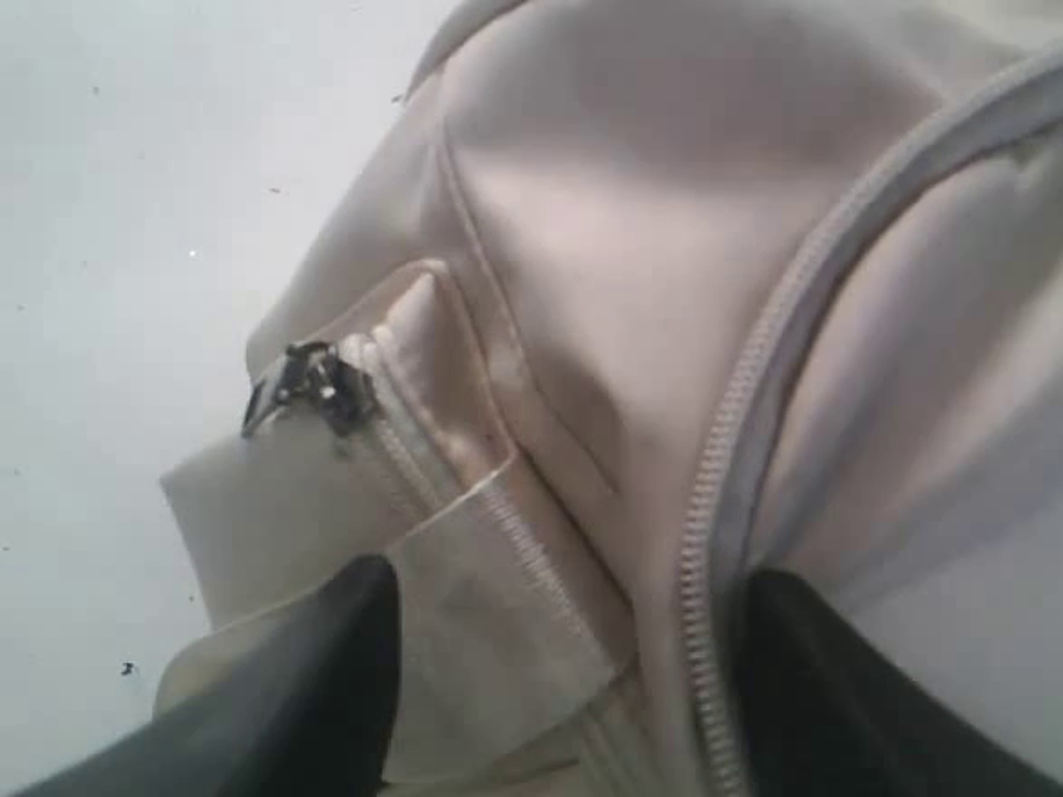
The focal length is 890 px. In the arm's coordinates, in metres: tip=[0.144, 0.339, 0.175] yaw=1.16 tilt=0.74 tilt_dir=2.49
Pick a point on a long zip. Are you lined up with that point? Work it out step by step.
Long zip: pixel (725, 455)
Where the gripper would land, going straight down: (571, 635)
Error right in the picture ≈ 0.015 m
Error up in the picture ≈ 0.021 m
Picture right, in the arm's axes = (cos(yaw), sin(yaw)) = (cos(1.16), sin(1.16)) = (0.399, 0.917)
Picture up, in the arm's axes = (-sin(yaw), cos(yaw)) = (-0.917, 0.399)
Move = error right × picture right + error up × picture up = 0.015 × (0.399, 0.917) + 0.021 × (-0.917, 0.399) = (-0.013, 0.022) m
Target = tip + move = (0.144, 0.339) + (-0.013, 0.022) = (0.131, 0.361) m
Distance to move = √((-0.013)² + 0.022²) = 0.026 m
Lined up (within 0.02 m)? 0.026 ≥ 0.02, so no
